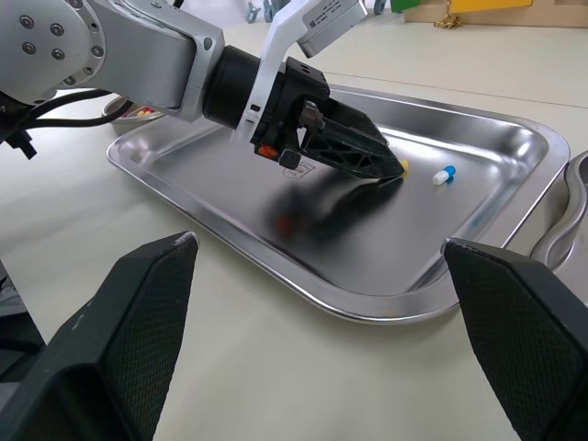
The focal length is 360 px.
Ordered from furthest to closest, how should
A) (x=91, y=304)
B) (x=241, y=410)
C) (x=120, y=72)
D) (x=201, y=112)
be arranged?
(x=201, y=112)
(x=120, y=72)
(x=241, y=410)
(x=91, y=304)

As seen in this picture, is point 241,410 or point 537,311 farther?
point 241,410

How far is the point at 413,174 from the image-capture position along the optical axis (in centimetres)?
25.1

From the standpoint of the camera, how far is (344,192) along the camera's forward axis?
24.5 centimetres

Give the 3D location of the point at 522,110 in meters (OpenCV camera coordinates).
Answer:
(0.194, -0.095, 0.293)

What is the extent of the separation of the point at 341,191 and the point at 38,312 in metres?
0.195

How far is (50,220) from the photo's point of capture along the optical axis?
0.879ft

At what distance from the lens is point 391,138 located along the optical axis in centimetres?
29.8

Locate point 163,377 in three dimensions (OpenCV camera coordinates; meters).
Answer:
(-0.027, 0.032, 0.075)

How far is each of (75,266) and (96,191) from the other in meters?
0.094

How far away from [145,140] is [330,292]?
0.255 metres

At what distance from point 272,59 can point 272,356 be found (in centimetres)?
15.8

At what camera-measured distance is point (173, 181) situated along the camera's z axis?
0.287 m

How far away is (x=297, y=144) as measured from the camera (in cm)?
22.8

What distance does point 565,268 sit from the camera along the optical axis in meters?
0.158

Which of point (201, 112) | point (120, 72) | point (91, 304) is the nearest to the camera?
point (91, 304)

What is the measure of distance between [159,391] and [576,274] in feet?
0.574

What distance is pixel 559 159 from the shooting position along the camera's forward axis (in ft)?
0.676

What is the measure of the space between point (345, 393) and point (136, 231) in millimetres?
174

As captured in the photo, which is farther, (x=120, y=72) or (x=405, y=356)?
(x=120, y=72)

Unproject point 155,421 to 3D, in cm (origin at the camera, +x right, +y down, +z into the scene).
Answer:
(-2.7, 4.0, 7.2)

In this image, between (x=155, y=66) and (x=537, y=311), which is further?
(x=155, y=66)

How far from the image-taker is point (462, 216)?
0.682ft
